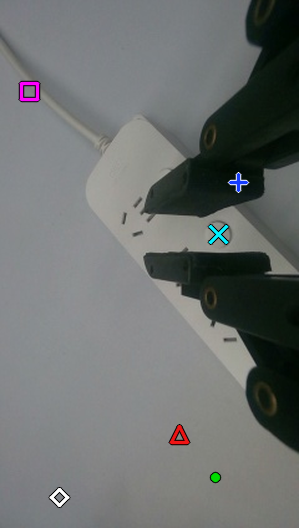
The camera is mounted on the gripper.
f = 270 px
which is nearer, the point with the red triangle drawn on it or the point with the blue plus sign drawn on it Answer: the point with the blue plus sign drawn on it
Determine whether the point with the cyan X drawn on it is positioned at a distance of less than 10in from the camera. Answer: yes
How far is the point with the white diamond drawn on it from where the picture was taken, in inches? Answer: roughly 12.1in
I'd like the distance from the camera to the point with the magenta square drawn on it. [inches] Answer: roughly 9.1in
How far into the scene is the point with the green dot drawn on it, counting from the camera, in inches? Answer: roughly 8.2in
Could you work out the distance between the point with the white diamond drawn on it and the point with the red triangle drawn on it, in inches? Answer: roughly 7.9in
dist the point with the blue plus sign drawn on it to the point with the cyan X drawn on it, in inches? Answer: roughly 2.8in
